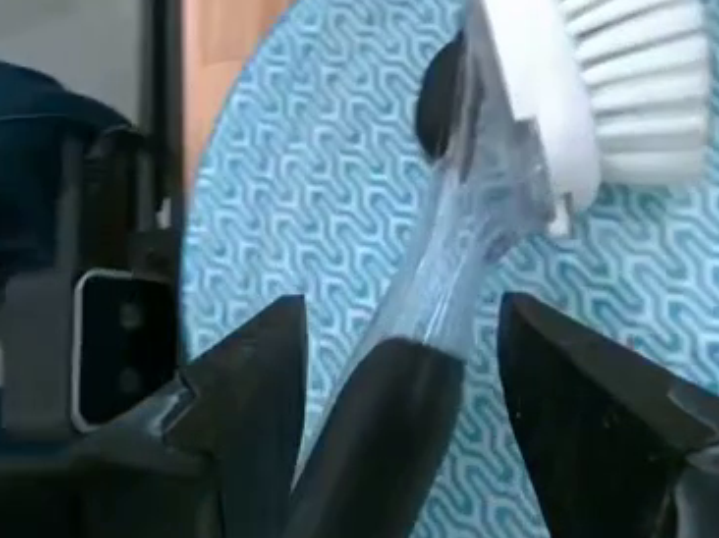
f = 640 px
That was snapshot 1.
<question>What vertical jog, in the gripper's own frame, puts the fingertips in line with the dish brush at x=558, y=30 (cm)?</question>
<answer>Up: 4.4cm.</answer>
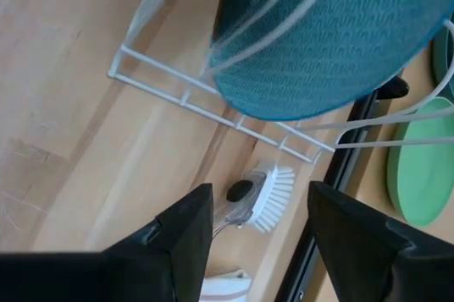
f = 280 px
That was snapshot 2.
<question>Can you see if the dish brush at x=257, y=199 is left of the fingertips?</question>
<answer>Nope.</answer>
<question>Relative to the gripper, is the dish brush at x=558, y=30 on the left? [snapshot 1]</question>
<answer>Nope.</answer>
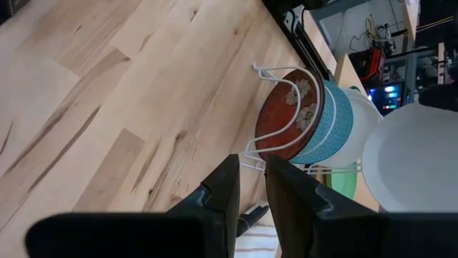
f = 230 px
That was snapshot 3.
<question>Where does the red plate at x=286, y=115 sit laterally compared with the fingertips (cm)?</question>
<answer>Right: 11.4cm.</answer>
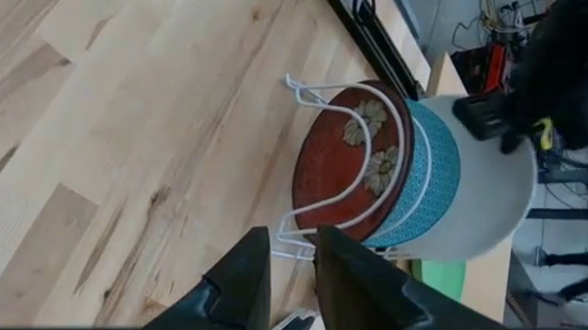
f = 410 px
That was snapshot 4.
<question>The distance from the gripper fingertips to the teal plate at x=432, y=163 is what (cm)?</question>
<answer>Roughly 44.6cm.</answer>
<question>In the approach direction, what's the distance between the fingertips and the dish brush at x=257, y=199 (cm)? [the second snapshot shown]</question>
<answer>Roughly 17.8cm.</answer>
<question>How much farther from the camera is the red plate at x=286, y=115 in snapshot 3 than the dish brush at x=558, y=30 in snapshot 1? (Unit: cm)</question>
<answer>36.0cm.</answer>
